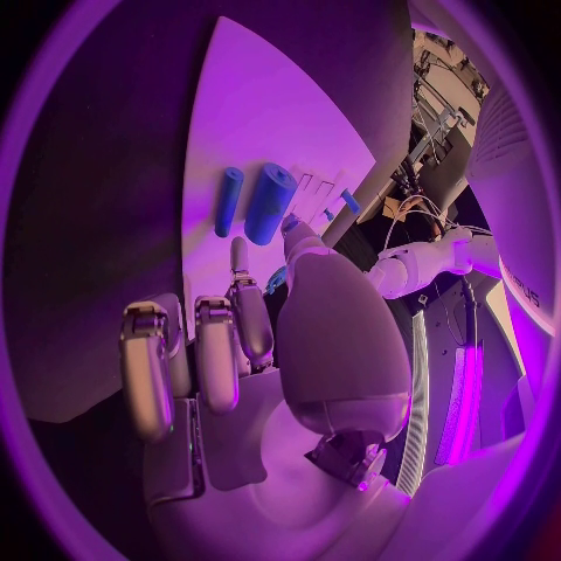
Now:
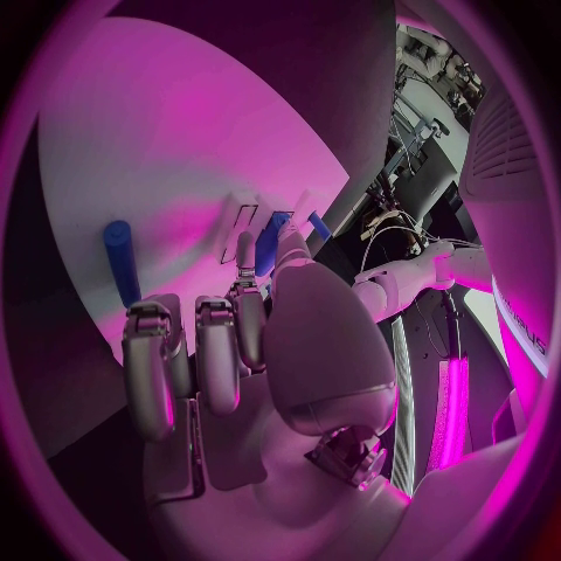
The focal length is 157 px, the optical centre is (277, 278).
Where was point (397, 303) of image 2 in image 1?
[417, 280]
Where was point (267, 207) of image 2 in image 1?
[317, 177]
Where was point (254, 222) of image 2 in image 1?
[307, 190]
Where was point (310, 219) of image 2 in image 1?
[342, 195]
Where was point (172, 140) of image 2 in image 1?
[270, 121]
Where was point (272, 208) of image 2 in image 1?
[321, 178]
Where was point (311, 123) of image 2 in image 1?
[348, 117]
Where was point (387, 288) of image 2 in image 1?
[408, 265]
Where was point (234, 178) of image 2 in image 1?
[298, 153]
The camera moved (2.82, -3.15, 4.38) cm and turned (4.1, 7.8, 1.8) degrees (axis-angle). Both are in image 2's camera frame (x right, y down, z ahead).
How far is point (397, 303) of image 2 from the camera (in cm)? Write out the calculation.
Same point in image 1: (417, 280)
Lens distortion: too large to triangulate
Estimated depth ≈ 31.5 cm
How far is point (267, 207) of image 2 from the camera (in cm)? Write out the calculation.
Same point in image 1: (317, 177)
Lens distortion: too large to triangulate
Estimated depth ≈ 12.6 cm
